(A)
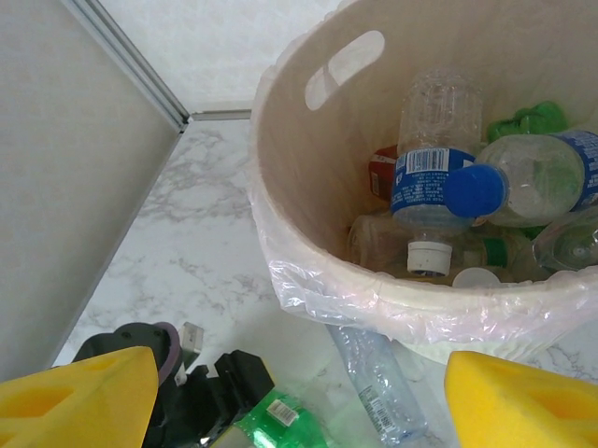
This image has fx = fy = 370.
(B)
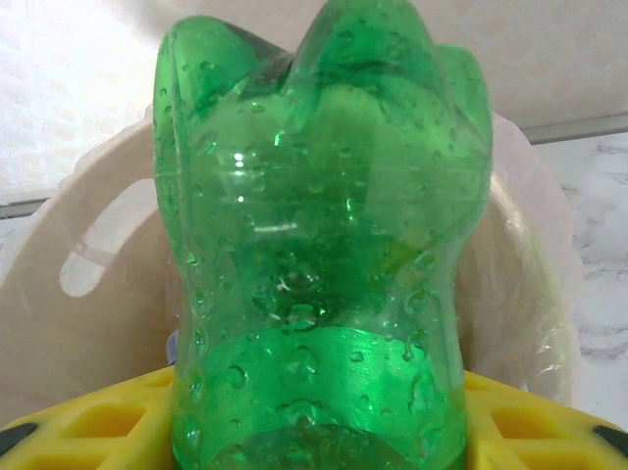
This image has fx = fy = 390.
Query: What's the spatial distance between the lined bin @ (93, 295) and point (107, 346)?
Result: About 3.8 centimetres apart.
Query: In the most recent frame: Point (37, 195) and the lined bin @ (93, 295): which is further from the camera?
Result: Farther: point (37, 195)
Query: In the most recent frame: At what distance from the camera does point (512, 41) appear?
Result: Roughly 39.9 centimetres from the viewpoint.
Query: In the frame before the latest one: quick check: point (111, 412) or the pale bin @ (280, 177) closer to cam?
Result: Point (111, 412) is closer to the camera.
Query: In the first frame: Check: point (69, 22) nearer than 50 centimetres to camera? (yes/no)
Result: no
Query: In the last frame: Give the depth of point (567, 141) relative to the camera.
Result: Maybe 48.3 centimetres.
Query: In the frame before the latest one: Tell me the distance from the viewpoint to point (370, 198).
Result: The depth is 41.4 centimetres.
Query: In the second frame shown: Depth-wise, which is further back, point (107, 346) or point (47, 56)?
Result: Point (47, 56) is farther.
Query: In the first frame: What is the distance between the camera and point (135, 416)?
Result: Somewhere near 8.3 centimetres.
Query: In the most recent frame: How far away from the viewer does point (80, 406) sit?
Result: Estimated at 7.0 centimetres.
